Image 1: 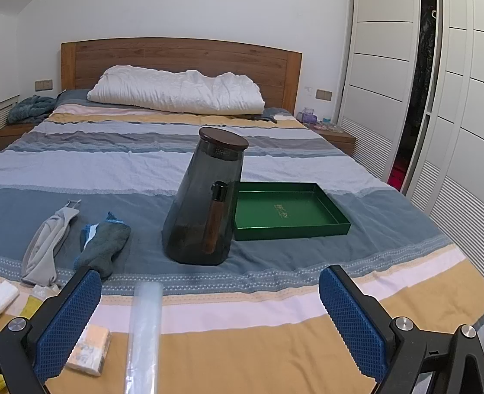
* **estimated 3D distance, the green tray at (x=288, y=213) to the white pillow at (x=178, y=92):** 1.12 m
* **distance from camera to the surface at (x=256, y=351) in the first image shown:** 0.32 m
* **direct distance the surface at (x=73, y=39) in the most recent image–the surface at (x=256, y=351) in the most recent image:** 2.05 m
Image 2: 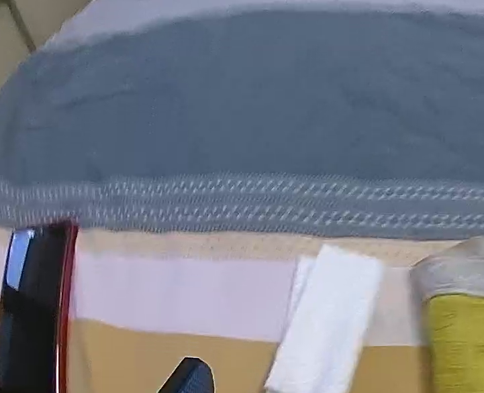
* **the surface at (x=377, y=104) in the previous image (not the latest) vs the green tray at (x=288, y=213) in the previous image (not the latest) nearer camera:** the green tray at (x=288, y=213) in the previous image (not the latest)
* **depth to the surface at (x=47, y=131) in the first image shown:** 0.92 m
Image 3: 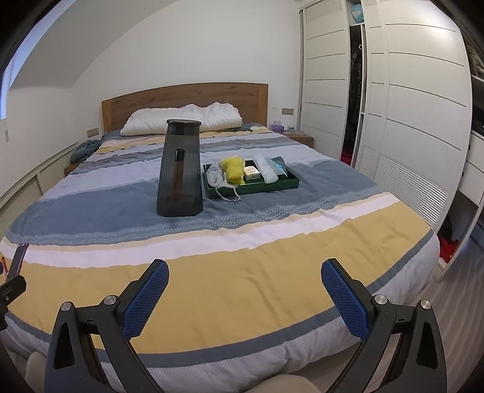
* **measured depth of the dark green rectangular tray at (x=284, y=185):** 0.65 m
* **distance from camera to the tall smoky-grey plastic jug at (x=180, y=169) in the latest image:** 0.48 m
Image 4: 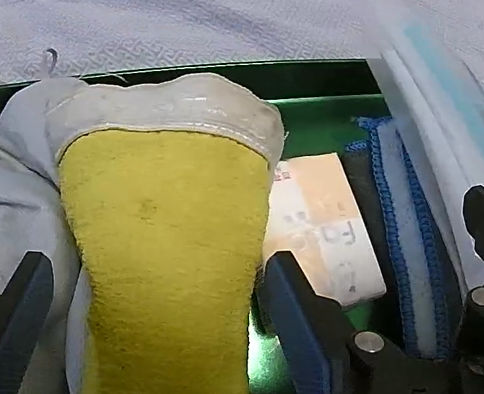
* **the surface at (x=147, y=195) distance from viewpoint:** 0.14 m
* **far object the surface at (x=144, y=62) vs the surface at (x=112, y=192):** the surface at (x=144, y=62)
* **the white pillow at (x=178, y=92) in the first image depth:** 1.44 m
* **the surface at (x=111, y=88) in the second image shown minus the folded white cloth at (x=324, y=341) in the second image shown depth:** 0.21 m
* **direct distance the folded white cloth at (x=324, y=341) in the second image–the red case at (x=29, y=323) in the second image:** 0.21 m
